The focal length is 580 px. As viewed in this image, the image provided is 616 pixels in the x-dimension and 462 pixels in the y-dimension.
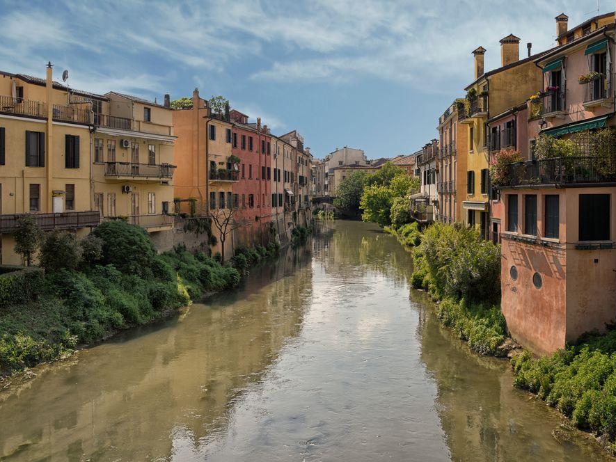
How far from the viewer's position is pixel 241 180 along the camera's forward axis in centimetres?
5317

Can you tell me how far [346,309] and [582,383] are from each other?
1652 cm

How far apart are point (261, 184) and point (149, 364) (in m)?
38.1

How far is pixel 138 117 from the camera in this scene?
36.6 meters

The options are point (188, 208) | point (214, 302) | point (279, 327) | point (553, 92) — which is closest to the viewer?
point (553, 92)

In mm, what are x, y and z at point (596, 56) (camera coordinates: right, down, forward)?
(9579, -5783, 19384)

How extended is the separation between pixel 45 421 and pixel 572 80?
20.6 meters

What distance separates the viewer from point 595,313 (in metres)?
18.0

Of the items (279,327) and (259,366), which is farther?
(279,327)

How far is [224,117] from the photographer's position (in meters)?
48.7

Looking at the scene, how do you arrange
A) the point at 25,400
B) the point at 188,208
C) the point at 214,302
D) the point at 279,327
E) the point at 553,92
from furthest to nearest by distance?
the point at 188,208 > the point at 214,302 > the point at 279,327 > the point at 553,92 > the point at 25,400

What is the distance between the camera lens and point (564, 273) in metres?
18.1

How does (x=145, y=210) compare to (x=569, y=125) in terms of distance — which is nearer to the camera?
(x=569, y=125)

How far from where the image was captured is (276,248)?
58.6 m

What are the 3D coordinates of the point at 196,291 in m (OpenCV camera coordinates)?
(-6.58, 3.56, 34.32)

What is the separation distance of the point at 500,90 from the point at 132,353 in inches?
914

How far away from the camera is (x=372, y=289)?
37.5 meters

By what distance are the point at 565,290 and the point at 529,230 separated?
368 cm

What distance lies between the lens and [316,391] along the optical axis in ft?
62.9

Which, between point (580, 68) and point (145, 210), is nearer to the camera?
point (580, 68)

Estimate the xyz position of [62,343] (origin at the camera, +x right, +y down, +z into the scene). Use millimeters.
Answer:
(-9669, 4423, 22804)

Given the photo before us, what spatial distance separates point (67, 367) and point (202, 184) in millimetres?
25265

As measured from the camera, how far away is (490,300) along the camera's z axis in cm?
2539
